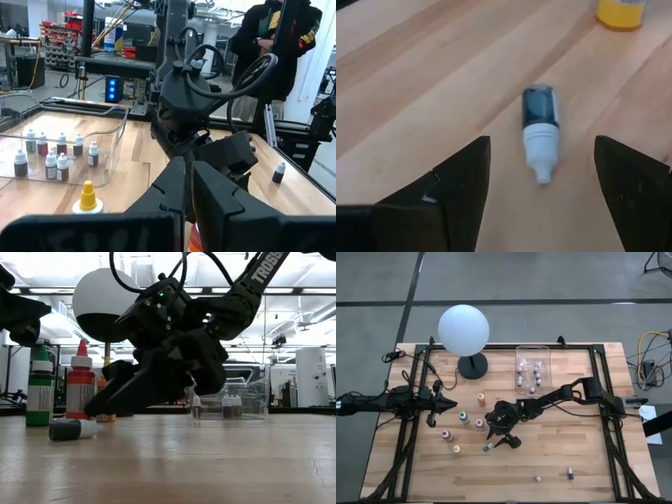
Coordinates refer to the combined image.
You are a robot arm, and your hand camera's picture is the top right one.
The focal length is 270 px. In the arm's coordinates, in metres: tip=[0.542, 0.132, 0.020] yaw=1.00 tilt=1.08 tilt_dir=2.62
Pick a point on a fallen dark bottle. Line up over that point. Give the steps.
Fallen dark bottle: pixel (539, 130)
Going straight down, the gripper lands at: (548, 165)
Offset right in the image ≈ -0.003 m
Offset up in the image ≈ 0.015 m
Image right, in the arm's axes = (cos(yaw), sin(yaw)) = (cos(1.00), sin(1.00)) = (0.540, 0.841)
Image up, in the arm's axes = (-sin(yaw), cos(yaw)) = (-0.841, 0.540)
Move = offset right × image right + offset up × image up = -0.003 × (0.540, 0.841) + 0.015 × (-0.841, 0.540) = (-0.014, 0.006) m
New position = tip + move = (0.542, 0.132) + (-0.014, 0.006) = (0.528, 0.138) m
Length of the move = √((-0.014)² + 0.006²) = 0.015 m
Lined up before moving (within 0.02 m)? 0.015 < 0.02, so yes
